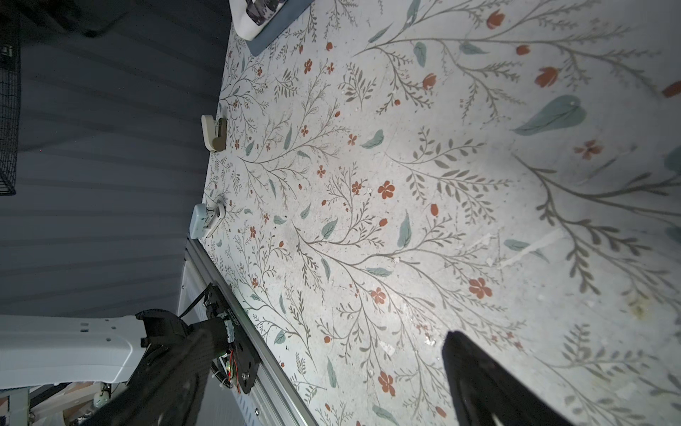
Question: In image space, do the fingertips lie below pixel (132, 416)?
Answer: No

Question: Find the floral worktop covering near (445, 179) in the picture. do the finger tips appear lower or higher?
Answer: Lower

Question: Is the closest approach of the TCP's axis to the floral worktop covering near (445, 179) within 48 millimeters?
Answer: No

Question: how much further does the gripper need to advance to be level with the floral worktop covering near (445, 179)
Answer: ~4.6 inches

